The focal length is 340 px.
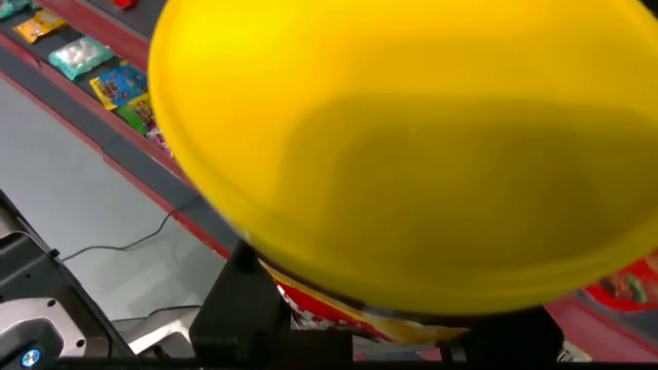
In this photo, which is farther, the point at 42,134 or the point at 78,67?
the point at 42,134

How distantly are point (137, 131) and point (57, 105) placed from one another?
82.9 centimetres

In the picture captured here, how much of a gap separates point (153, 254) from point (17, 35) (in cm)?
78.1

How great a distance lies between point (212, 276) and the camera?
1.169m

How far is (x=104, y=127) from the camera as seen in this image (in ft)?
4.344

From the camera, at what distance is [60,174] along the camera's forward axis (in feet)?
4.424

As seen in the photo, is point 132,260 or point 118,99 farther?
point 132,260

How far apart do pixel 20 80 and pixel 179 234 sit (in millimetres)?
997

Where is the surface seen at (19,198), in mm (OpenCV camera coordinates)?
(-1201, 44, 1305)

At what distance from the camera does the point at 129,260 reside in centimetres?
121.8

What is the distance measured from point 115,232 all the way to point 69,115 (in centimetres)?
52.7

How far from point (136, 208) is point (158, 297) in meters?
0.360

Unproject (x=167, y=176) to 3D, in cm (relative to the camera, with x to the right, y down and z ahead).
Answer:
(-59.1, -3.9, 122.9)

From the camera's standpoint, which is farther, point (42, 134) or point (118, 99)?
point (42, 134)

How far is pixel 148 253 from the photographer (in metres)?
1.226

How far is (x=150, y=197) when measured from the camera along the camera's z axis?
1.228 m

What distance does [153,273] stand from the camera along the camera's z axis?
119.6cm

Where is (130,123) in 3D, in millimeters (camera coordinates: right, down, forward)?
(-510, -162, 861)

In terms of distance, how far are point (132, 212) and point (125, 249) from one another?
141 mm

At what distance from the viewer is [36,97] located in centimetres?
140.0

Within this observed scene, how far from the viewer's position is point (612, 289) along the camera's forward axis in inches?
10.11
